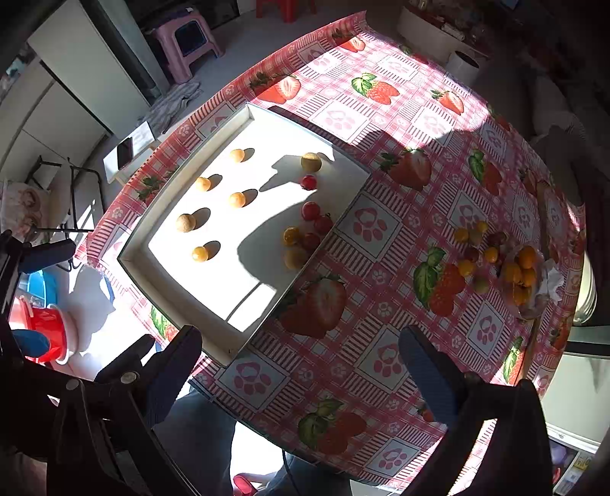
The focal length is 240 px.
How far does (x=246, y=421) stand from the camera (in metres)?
0.25

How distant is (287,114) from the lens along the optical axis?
1.029 ft

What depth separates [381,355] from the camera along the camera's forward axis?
26.5cm

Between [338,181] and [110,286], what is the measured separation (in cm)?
37.1

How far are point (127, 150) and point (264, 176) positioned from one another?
34.40 inches

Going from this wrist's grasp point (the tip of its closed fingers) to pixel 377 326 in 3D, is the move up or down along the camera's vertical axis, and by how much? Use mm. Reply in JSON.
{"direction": "down", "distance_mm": 44}

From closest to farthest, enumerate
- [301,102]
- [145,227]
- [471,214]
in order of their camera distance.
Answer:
[145,227], [471,214], [301,102]

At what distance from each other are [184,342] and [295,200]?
0.770 ft

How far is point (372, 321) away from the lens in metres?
0.27

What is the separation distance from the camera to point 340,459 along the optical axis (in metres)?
0.24

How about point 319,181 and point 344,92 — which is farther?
point 344,92

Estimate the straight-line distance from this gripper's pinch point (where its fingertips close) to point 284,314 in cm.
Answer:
14.8

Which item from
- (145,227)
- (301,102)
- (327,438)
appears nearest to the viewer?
(327,438)

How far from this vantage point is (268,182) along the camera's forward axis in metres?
0.29

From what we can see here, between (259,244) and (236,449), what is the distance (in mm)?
942

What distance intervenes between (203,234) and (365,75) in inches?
15.94

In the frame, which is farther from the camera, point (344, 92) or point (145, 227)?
point (344, 92)

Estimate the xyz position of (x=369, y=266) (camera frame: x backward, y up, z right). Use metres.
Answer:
(-0.281, -0.007, 0.087)

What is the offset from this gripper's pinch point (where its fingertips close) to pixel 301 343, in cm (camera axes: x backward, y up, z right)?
(-13.9, -6.2, 0.2)

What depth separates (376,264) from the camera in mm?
281

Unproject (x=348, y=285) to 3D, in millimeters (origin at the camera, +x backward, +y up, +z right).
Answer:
(-278, -30, 59)

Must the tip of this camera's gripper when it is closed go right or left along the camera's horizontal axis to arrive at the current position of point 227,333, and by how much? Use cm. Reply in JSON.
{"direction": "left", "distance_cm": 8.8}

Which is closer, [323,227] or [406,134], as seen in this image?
[323,227]

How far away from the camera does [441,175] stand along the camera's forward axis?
29.9 cm

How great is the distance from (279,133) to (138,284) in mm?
281

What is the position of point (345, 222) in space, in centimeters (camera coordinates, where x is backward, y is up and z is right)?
(-28.8, 4.8, 5.8)

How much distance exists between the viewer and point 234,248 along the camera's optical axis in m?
0.28
